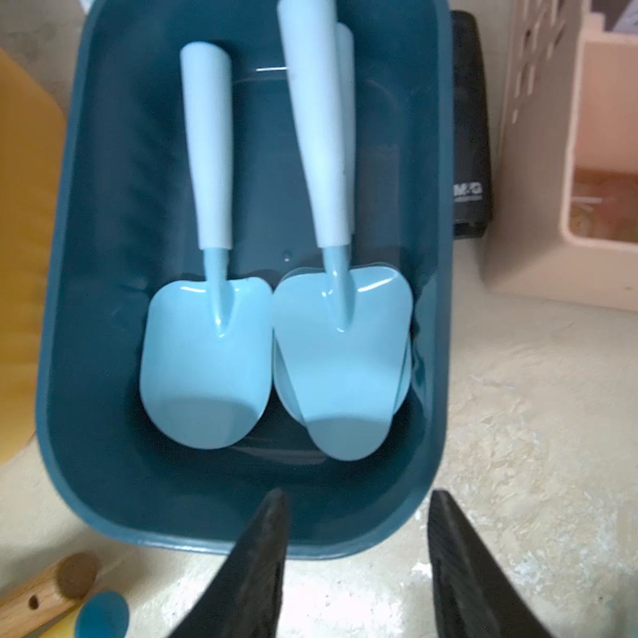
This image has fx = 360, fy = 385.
Input: For alignment with the wooden handle near (52, 592), how should the TCP move across and up or down in its own frame in meters? Format: JSON Positive means left and down.
Output: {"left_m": 0.147, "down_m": 0.100}
Input: Quick one: is the blue box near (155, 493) leftward of the tool tip? Format: JSON
Output: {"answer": true}
Input: Would moving the gripper 0.02 m in its pointing direction leave it still before the blue box? Format: JSON
Output: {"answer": true}
Input: Would a 0.02 m advance of the TCP along its approach vector fall short of the wooden handle near (52, 592)? Format: JSON
Output: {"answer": true}
